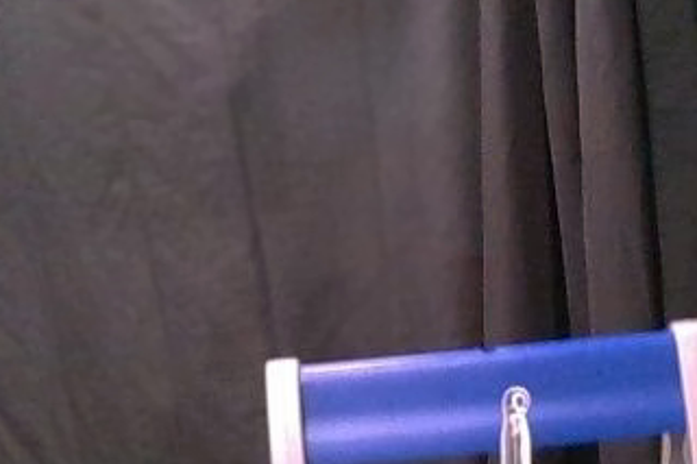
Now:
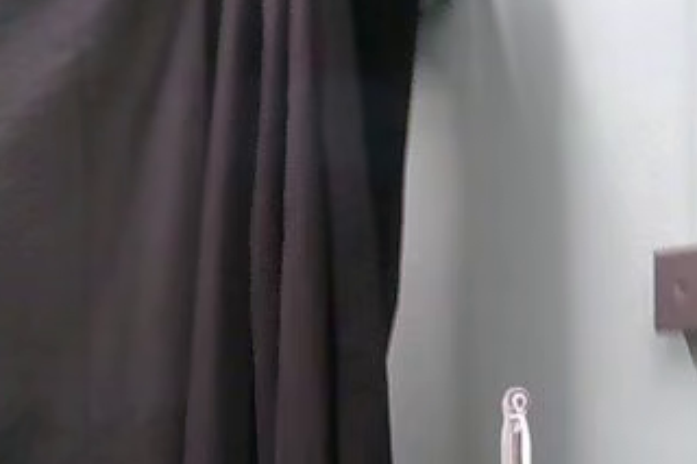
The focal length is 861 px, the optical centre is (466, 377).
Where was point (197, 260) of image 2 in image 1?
[478, 52]
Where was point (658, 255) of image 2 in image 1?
out of view
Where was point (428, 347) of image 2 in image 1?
out of view
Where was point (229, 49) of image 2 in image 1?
out of view
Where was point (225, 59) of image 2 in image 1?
out of view
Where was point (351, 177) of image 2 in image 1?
out of view
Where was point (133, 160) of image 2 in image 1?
out of view
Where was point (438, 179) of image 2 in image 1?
out of view
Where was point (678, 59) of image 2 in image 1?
out of view
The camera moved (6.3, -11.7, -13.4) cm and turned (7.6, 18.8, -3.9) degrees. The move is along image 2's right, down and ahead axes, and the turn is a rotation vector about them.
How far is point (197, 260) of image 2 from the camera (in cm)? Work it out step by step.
In image 1: (478, 52)
Lens distortion: small
With the camera's turn undone = (478, 52) rotated by (-7.6, -18.8, 3.9) degrees = (211, 158)
Shift in y = 158 - 260 = -102 px
Pixels from centre = 158 - 377 = -219 px
Depth = (focal length * move down - pixels from centre * move ahead) / shift = (861 * (-11.7) - (-219) * (-13.4)) / (-102) = (-10073.7 - 2934.6) / (-102) = -13008.3 / (-102) = 127.5 cm
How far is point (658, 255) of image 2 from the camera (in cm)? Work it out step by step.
In image 1: out of view, so can't triangulate
Depth by eye: about 92.4 cm
